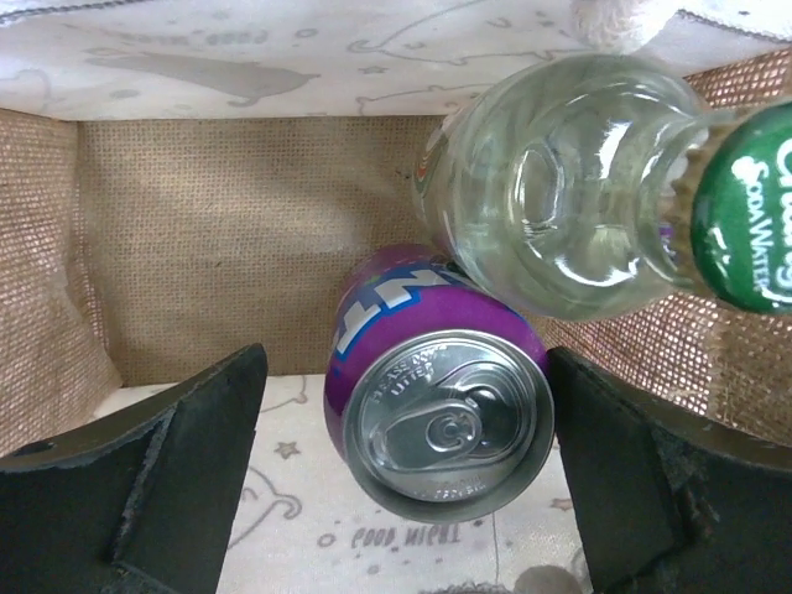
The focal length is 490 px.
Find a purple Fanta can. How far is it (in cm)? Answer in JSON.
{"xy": [438, 402], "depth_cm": 11.4}
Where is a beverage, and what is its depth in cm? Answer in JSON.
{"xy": [548, 188], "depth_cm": 9.5}
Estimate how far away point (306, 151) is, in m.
0.207
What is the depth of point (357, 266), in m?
0.212
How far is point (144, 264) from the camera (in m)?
0.211
